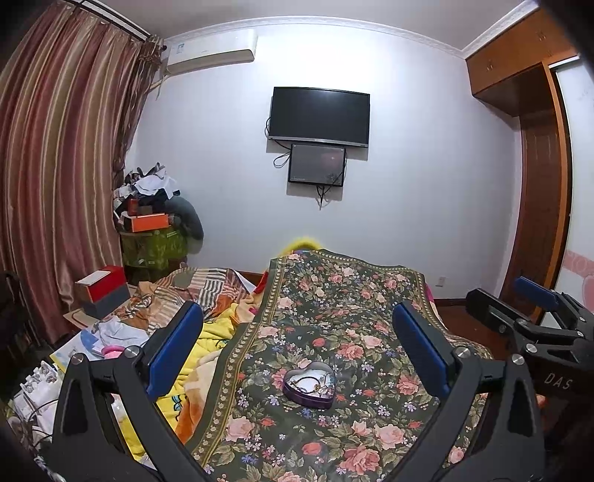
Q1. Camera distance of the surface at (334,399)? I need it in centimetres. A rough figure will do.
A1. 35 centimetres.

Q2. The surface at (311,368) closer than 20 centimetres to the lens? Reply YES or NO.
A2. NO.

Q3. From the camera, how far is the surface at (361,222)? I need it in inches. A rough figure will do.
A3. 67 inches.

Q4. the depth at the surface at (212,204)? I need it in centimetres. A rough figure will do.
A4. 176 centimetres.

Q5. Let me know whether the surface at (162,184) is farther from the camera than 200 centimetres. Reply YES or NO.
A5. NO.

